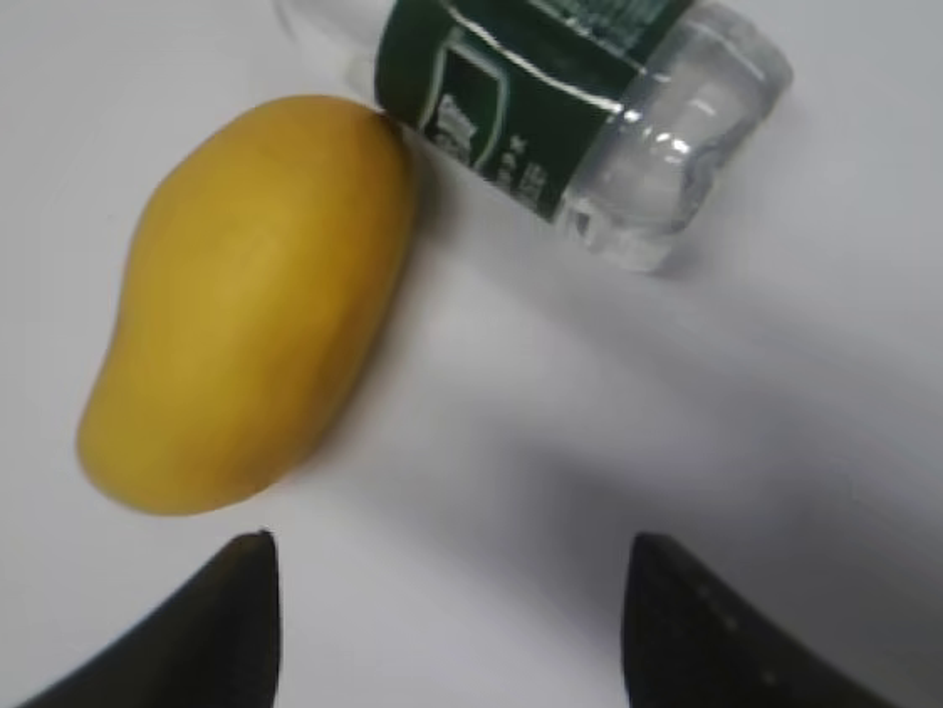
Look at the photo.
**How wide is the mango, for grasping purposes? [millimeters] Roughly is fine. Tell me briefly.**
Something like 64 mm.

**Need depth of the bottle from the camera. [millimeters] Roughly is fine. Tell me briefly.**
Approximately 170 mm.

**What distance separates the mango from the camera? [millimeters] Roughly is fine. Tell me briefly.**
189 mm or so.

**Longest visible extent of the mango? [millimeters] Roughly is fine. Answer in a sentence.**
It's about 111 mm long.

